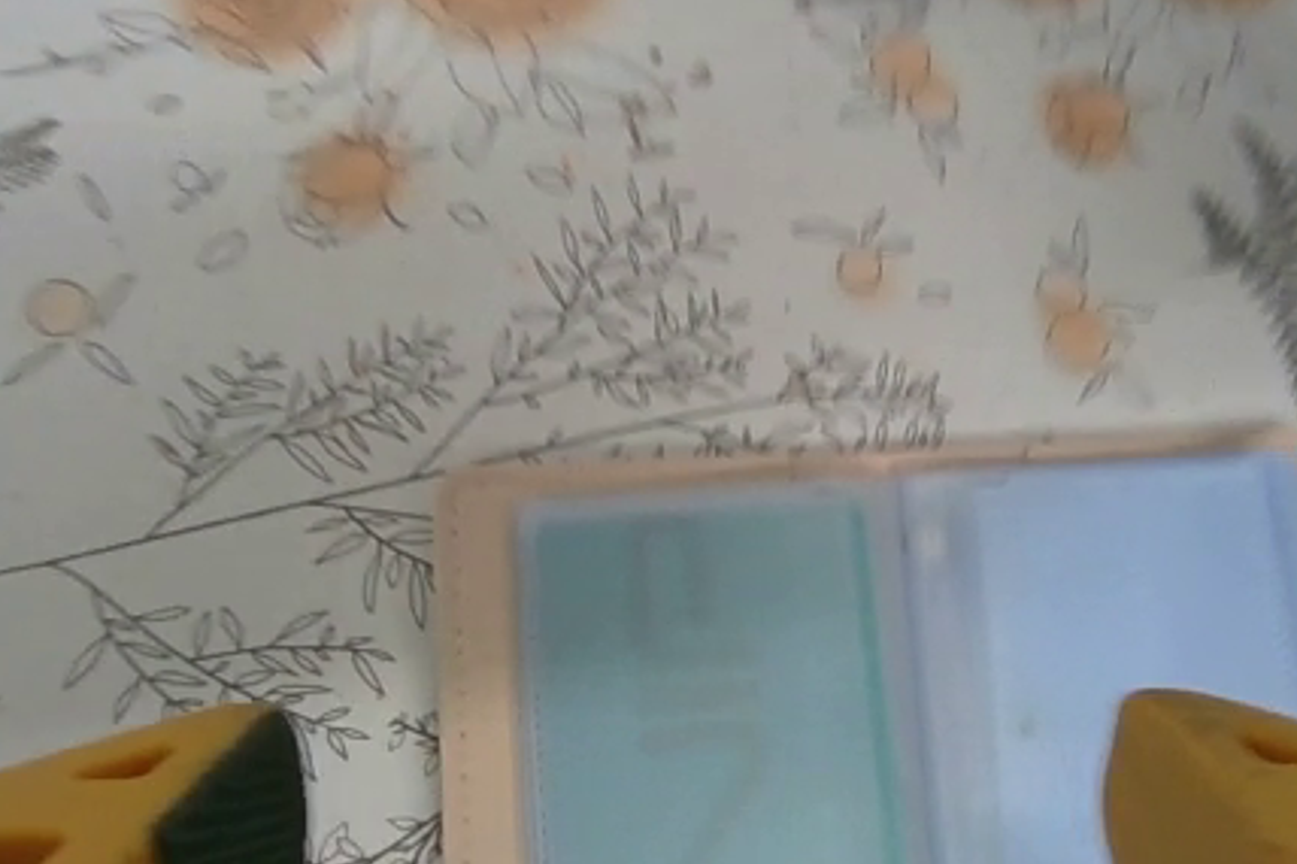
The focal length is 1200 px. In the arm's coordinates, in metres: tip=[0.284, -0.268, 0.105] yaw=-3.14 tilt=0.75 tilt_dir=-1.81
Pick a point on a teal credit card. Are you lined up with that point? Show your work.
Teal credit card: pixel (719, 820)
Going straight down, the gripper lands at: (570, 713)
Gap right in the picture ≈ 0.023 m
Gap up in the picture ≈ -0.017 m
Picture right, in the arm's axes = (cos(yaw), sin(yaw)) = (cos(-3.14), sin(-3.14)) = (-1.000, -0.002)
Picture up, in the arm's axes = (-sin(yaw), cos(yaw)) = (0.002, -1.000)
Move = gap right × picture right + gap up × picture up = 0.023 × (-1.000, -0.002) + (-0.017) × (0.002, -1.000) = (-0.023, 0.017) m
New position = tip + move = (0.284, -0.268) + (-0.023, 0.017) = (0.261, -0.251) m
Length of the move = √((-0.023)² + 0.017²) = 0.029 m
Lined up (within 0.02 m)? 0.029 ≥ 0.02, so no
